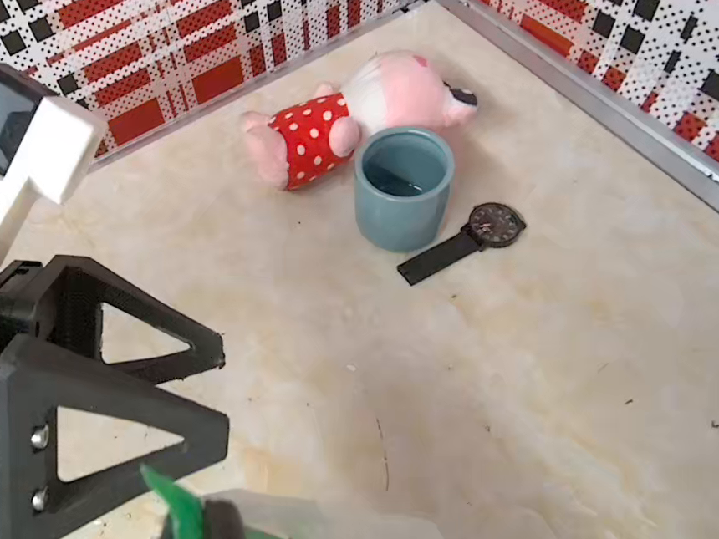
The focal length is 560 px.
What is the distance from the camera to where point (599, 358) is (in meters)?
0.483

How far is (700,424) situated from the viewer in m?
0.462

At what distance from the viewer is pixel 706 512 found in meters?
0.433

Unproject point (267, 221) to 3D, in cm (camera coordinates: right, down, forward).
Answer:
(-9.0, -4.4, 54.0)

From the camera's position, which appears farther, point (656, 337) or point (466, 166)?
point (466, 166)

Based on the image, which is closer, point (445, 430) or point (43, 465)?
point (43, 465)

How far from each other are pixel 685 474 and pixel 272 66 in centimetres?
55.2

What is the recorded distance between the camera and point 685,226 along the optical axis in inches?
21.46

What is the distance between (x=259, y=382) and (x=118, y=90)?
1.199 feet

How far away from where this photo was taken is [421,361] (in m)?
0.475

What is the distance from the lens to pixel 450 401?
1.508 feet

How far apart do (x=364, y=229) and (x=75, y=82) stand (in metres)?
0.349

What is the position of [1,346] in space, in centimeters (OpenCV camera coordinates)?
(-13.4, 2.8, 18.6)

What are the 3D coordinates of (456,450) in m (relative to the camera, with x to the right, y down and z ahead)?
(0.060, 0.118, 0.442)

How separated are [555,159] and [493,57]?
0.143 m

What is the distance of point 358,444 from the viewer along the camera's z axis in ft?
1.440

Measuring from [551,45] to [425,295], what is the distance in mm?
346

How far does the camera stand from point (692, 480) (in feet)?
1.451

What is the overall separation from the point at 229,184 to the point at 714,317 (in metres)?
0.398

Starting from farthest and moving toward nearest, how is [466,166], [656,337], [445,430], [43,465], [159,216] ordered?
[466,166] → [159,216] → [656,337] → [445,430] → [43,465]

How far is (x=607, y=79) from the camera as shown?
65.8cm

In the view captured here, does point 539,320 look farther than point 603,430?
Yes

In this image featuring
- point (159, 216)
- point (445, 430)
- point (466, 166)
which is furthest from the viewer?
point (466, 166)
